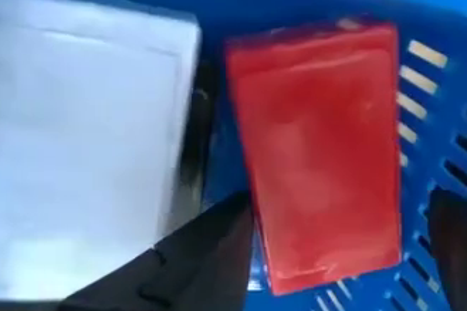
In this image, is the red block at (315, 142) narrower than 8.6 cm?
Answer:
Yep
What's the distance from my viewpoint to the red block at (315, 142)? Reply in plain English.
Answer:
The depth of the red block at (315, 142) is 9.9 cm.
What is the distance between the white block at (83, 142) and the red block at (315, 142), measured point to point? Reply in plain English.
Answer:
The white block at (83, 142) and the red block at (315, 142) are 4.9 cm apart.
